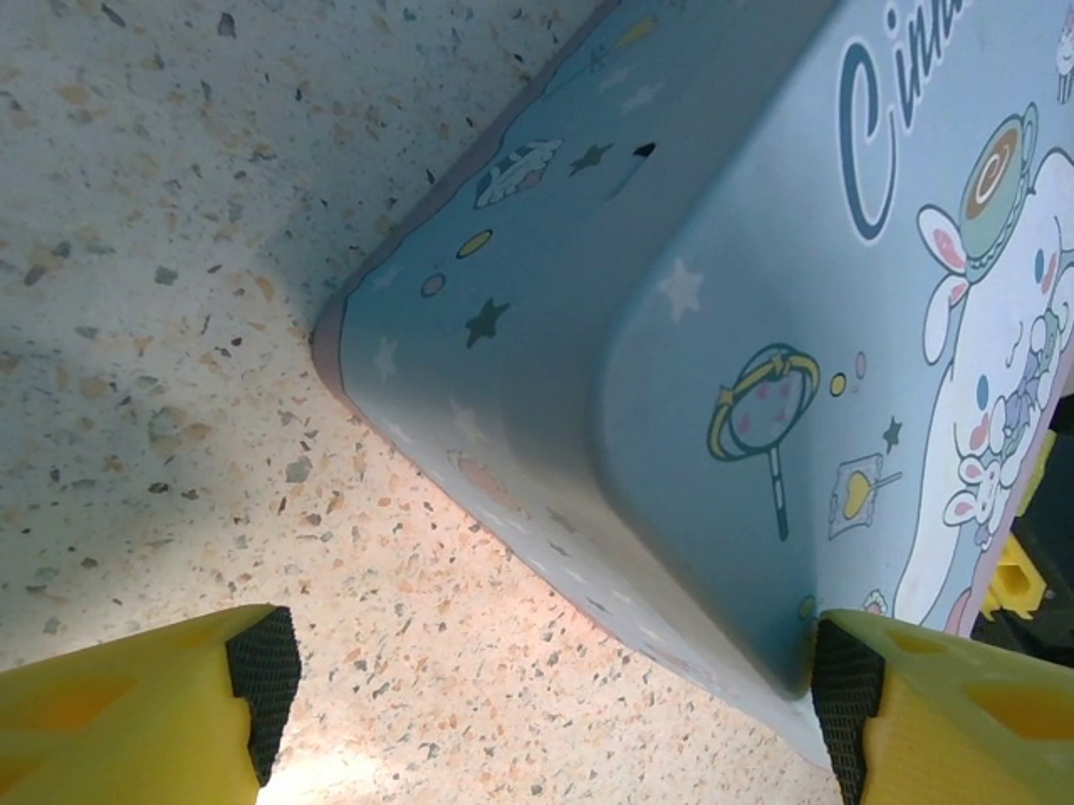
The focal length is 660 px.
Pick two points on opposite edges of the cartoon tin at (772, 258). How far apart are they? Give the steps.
Real size ≈ 14.3 cm
Endpoints: (550, 60), (1026, 485)
Size in the image = √((1026 - 550)² + (485 - 60)²) = 638 px
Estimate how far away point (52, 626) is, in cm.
9.7
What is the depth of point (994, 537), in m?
0.14
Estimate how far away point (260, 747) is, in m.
0.09
